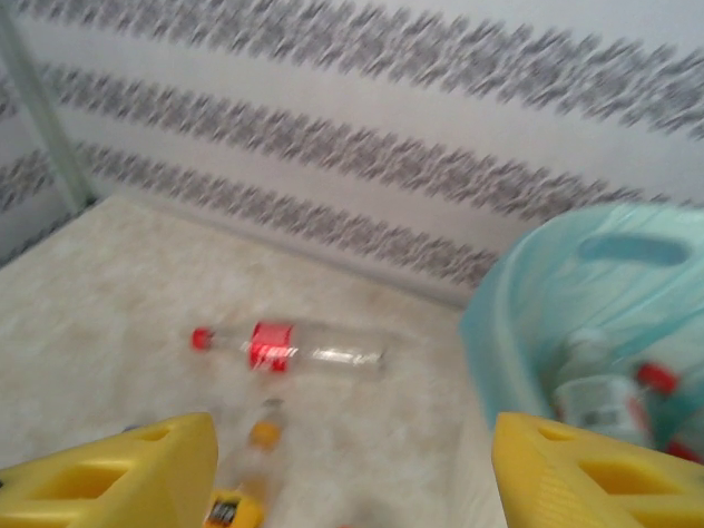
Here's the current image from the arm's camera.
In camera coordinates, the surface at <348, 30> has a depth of 471 mm.
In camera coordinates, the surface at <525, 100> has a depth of 444 mm.
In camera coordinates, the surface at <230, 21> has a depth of 518 mm.
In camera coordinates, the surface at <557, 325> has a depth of 390 mm.
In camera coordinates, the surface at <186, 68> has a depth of 585 mm.
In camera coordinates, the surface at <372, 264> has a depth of 675 mm.
